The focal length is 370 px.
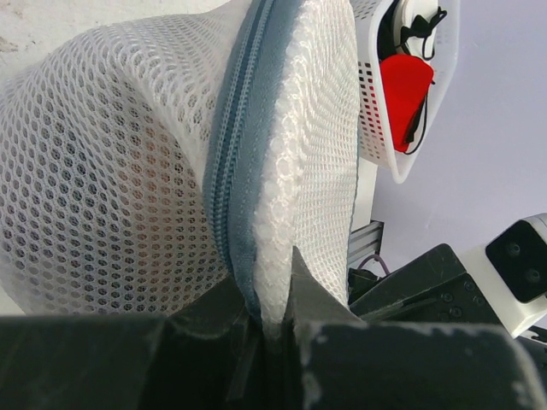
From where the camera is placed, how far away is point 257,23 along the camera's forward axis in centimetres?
8.5

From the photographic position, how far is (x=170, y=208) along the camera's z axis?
0.12 meters

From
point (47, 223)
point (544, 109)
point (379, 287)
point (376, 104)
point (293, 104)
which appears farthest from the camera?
point (544, 109)

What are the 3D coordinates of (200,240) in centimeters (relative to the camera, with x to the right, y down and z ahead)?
(-2.4, 1.2, 12.3)

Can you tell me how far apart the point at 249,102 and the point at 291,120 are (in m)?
0.01

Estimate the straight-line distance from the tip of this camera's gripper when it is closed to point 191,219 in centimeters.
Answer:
4.3

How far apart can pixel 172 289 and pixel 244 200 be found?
0.07 metres

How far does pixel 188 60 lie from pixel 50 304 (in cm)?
10.0

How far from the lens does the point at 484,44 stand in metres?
0.66

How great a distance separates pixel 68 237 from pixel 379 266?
0.80 metres

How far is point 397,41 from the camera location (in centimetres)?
52.1

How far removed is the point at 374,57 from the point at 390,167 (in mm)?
171

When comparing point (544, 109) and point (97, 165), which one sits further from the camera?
point (544, 109)

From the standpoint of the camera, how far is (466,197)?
27.90 inches

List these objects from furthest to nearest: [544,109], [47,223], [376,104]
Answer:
[544,109] > [376,104] > [47,223]

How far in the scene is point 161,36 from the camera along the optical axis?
0.368ft

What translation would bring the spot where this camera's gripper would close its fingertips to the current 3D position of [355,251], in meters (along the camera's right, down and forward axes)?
(0.165, 0.075, 0.589)

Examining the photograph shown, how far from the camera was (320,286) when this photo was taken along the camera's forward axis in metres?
0.10

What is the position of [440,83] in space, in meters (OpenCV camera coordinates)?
(0.306, -0.223, 0.662)

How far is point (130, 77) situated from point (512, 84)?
732 millimetres

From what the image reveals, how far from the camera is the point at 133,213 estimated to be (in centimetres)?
11.9

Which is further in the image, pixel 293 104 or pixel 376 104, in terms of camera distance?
pixel 376 104

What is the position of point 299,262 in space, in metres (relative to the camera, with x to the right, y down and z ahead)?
(0.008, 0.018, 0.116)

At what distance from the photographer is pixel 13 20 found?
0.23 meters

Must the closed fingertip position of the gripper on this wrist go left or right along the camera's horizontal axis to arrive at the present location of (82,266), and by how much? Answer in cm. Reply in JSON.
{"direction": "left", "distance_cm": 6.7}

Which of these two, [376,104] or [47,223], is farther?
[376,104]

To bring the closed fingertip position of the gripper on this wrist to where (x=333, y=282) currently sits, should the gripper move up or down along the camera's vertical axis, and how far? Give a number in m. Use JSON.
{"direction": "down", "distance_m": 0.020}
